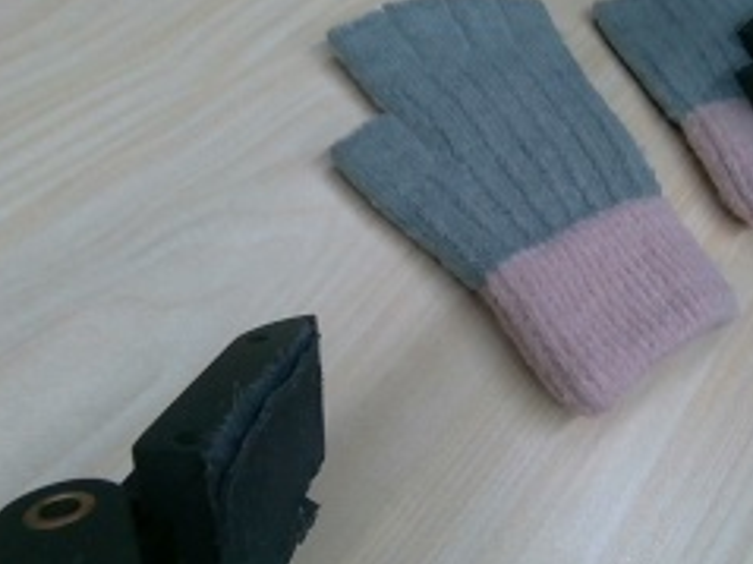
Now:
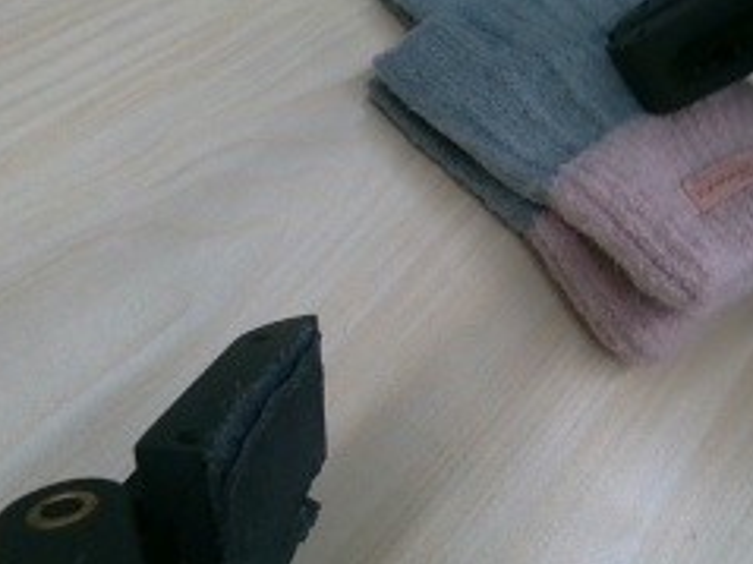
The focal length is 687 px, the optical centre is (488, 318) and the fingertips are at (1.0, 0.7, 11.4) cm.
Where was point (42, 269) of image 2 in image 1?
[22, 344]
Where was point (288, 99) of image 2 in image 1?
[254, 171]
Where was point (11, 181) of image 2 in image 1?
out of view
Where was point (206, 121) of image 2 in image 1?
[176, 196]
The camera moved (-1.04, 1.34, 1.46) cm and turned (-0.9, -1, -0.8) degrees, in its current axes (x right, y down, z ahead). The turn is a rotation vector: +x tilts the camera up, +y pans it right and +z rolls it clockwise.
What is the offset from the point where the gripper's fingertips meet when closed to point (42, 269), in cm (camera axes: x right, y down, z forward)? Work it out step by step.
Same point in image 1: (22, 344)
Lens distortion: small
With the camera's turn undone = (22, 344) rotated by (0.9, 1, 0.8) degrees = (39, 327)
Disparity in y = 327 - 269 = 58 px
Pixels from centre = 327 - 318 = 9 px
Depth = (focal length * move down - pixels from centre * move ahead) / disparity = (687 * 1.34 - 9 * 1.46) / 58 = (920.58 - 13.14) / 58 = 907.44 / 58 = 15.6 cm
Right of the camera = (x - centre x) * depth / focal length = (42 - 488) * 15.6 / 687 = -10.1 cm
Down from the camera = (y - centre y) * depth / focal length = (269 - 318) * 15.6 / 687 = -1.1 cm
From the fingertips = (right, down, depth) - fingertips = (-10.1, -1.1, 15.6) - (1.0, 0.7, 11.4) = (-11.1, -1.8, 4.2) cm
Between the fingers? no
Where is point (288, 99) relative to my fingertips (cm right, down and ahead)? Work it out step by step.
Same point in image 1: (254, 171)
Lens distortion: small
With the camera's turn undone = (254, 171) rotated by (0.9, 1, 0.8) degrees = (269, 157)
Disparity in y = 157 - 99 = 58 px
Pixels from centre = 157 - 318 = -161 px
Depth = (focal length * move down - pixels from centre * move ahead) / disparity = (687 * 1.34 - (-161) * 1.46) / 58 = (920.58 - (-235.06)) / 58 = 1155.64 / 58 = 19.9 cm
Right of the camera = (x - centre x) * depth / focal length = (288 - 488) * 19.9 / 687 = -5.8 cm
Down from the camera = (y - centre y) * depth / focal length = (99 - 318) * 19.9 / 687 = -6.3 cm
From the fingertips = (right, down, depth) - fingertips = (-5.8, -6.3, 19.9) - (1.0, 0.7, 11.4) = (-6.8, -7.0, 8.5) cm
Between the fingers? no
